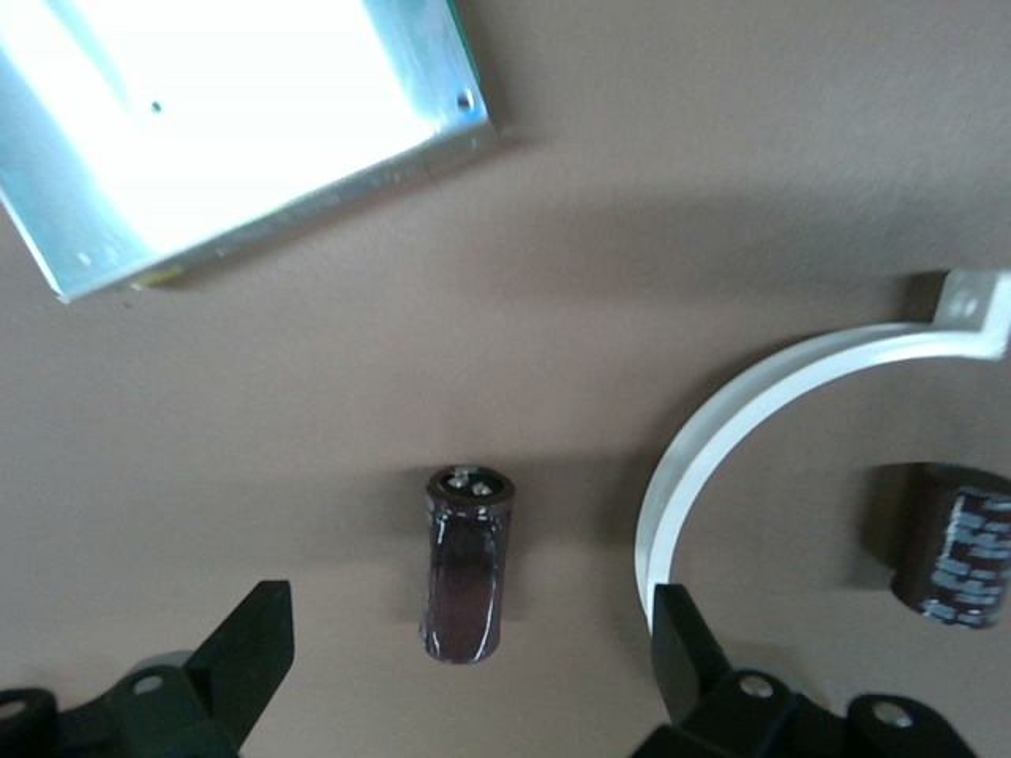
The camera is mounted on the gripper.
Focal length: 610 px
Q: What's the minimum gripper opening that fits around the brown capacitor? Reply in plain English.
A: Approximately 1.0 inches.
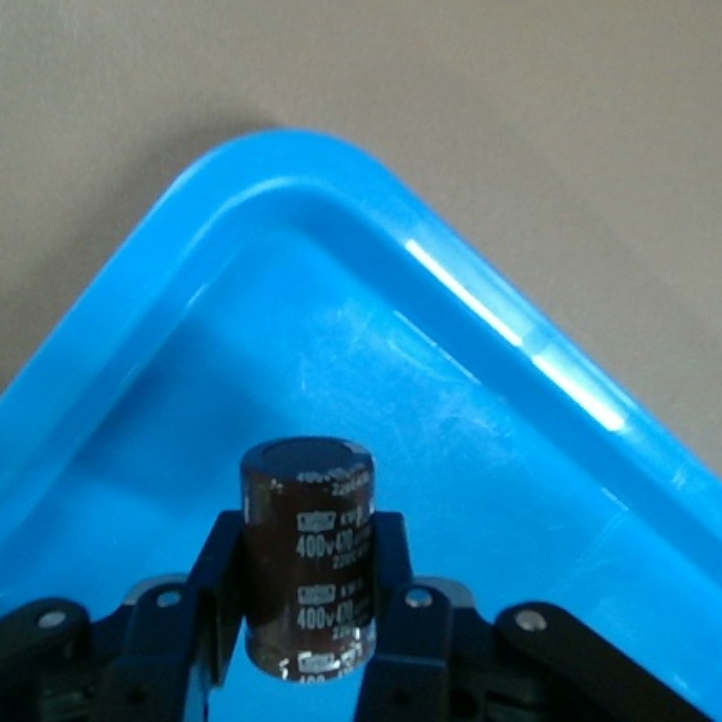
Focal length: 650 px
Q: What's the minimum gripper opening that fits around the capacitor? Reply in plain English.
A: Approximately 1.0 inches.
